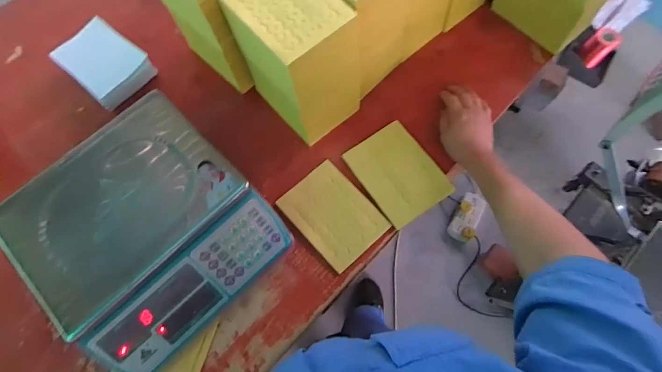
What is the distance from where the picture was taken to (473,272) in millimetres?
1383

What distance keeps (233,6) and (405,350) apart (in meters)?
0.46

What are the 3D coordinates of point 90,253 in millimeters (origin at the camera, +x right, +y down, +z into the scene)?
(-318, 89, 469)

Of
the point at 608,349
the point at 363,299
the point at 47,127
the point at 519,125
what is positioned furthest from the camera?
the point at 519,125

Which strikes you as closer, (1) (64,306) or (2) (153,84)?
(1) (64,306)

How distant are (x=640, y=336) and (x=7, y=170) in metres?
0.87

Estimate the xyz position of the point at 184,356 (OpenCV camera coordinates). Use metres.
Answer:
(-0.209, 0.244, 0.507)

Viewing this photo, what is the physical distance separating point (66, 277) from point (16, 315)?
0.555ft

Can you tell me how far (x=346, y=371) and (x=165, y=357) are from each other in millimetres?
312

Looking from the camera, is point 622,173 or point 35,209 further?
point 622,173

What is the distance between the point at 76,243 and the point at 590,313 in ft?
1.92

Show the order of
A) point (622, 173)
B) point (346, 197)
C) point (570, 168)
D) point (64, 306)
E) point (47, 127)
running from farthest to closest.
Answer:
point (570, 168) > point (622, 173) > point (47, 127) > point (346, 197) > point (64, 306)

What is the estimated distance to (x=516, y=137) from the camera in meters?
1.75

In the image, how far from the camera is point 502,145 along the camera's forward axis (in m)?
1.80

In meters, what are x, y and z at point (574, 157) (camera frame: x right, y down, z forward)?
(1.075, -0.127, 1.564)

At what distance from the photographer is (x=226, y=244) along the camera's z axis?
50.9 centimetres

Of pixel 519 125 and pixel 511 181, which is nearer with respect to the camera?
pixel 511 181

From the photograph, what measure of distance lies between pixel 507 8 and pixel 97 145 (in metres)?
0.76

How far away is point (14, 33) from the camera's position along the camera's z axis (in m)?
0.69

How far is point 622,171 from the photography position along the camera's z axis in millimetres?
1002

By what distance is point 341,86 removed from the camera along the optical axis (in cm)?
56.9

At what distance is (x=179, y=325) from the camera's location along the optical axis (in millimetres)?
495

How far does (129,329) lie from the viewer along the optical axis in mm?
467
